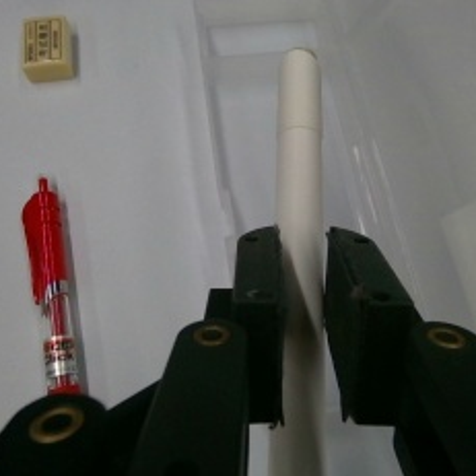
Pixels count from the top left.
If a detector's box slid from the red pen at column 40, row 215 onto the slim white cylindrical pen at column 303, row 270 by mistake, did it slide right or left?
right
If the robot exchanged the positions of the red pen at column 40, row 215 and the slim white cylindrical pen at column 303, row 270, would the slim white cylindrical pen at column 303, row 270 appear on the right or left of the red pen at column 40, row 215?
left
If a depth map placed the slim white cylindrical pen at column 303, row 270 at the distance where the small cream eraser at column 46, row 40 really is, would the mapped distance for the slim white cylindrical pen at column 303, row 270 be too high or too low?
too high
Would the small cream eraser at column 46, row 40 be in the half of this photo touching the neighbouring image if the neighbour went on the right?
no
